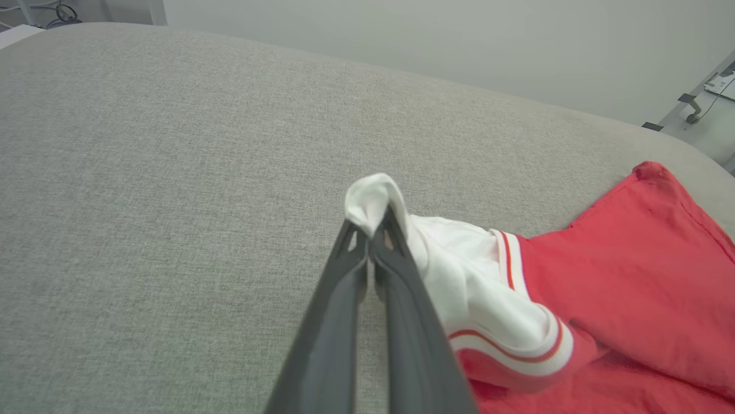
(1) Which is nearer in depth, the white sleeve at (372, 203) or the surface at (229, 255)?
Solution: white sleeve at (372, 203)
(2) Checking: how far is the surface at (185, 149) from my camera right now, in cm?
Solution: 20.7
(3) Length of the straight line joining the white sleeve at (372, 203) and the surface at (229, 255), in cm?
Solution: 12.0
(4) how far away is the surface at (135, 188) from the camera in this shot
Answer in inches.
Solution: 7.1
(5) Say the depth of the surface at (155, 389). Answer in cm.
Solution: 12.9
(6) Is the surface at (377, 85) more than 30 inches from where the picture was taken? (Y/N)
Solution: N.
